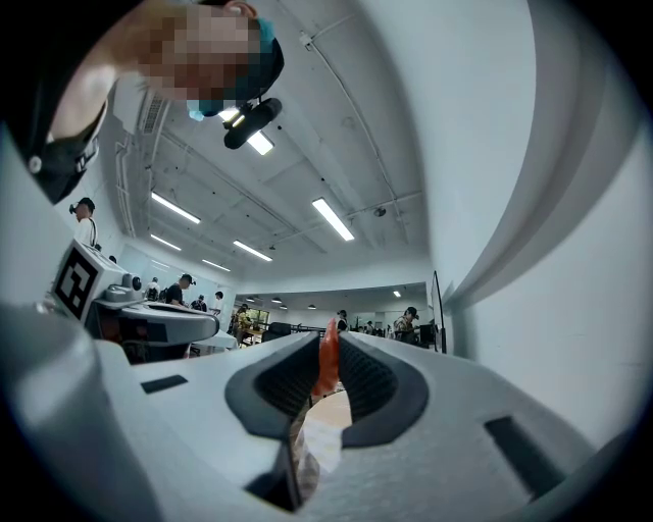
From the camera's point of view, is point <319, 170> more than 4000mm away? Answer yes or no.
no
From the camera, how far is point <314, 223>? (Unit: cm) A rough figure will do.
about 361cm
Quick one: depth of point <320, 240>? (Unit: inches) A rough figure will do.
about 166in
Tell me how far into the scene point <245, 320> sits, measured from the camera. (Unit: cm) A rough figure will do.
about 398cm
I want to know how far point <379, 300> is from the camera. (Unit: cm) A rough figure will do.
about 556cm
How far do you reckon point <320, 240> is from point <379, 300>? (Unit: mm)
about 3294mm
